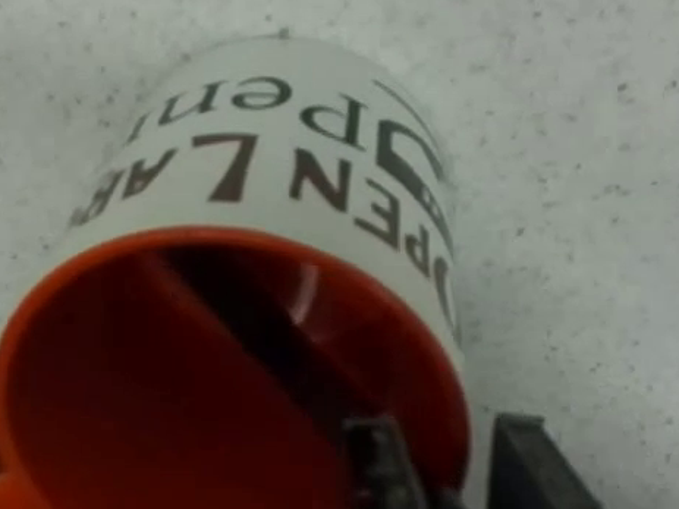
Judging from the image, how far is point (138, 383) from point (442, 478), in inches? 3.1 inches
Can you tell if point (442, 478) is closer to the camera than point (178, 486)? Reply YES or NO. YES
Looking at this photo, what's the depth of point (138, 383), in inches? 9.1 inches
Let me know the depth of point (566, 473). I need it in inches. 5.9 inches
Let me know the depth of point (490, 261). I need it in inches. 10.9 inches
